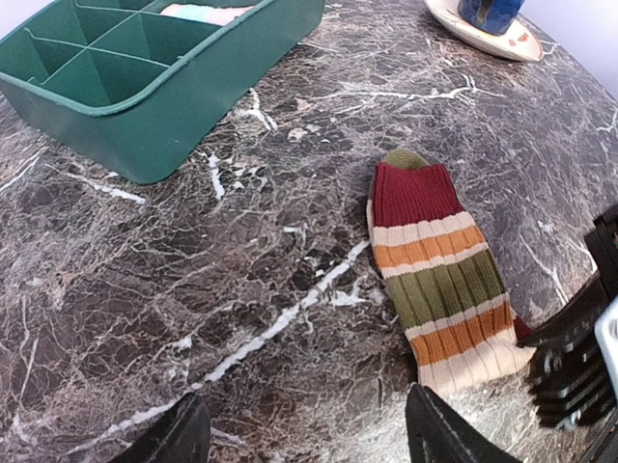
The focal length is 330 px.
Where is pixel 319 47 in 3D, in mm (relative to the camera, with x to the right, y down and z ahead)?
(19, -192, 308)

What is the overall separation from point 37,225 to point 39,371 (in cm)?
10.9

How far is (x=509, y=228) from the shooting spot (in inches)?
8.83

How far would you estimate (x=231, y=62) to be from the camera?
207mm

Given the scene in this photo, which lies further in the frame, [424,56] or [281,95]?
[424,56]

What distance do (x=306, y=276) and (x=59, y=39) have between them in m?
0.340

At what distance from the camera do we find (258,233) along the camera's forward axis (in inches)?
8.16

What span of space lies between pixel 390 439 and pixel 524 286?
0.474ft

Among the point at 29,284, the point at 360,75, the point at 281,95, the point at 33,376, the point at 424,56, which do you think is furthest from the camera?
the point at 424,56

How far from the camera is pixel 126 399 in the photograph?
0.154m

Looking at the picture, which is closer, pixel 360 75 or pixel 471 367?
pixel 471 367

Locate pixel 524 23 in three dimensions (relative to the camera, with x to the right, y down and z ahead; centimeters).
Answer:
(43.0, -40.2, 44.7)

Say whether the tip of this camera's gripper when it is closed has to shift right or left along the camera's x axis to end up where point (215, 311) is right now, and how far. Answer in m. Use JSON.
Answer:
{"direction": "left", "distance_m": 0.051}

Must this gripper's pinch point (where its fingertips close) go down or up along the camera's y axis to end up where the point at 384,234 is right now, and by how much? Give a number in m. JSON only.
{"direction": "up", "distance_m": 0.050}

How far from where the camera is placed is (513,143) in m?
0.270

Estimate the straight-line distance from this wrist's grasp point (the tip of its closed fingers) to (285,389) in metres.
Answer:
0.083

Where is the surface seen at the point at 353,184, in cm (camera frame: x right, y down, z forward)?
(3.7, -3.4, 23.0)

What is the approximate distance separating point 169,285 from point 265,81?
194 millimetres

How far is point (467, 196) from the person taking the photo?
0.234 m

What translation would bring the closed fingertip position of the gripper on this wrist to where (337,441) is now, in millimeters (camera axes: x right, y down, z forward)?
(18, 61, 64)

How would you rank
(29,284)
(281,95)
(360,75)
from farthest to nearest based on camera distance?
(360,75)
(281,95)
(29,284)

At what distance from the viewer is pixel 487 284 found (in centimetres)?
18.7

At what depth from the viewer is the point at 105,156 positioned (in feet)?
0.629

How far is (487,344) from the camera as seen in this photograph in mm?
171

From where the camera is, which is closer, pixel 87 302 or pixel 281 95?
pixel 87 302

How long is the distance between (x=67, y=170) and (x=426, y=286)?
279 millimetres

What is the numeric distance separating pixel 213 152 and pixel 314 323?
141 millimetres
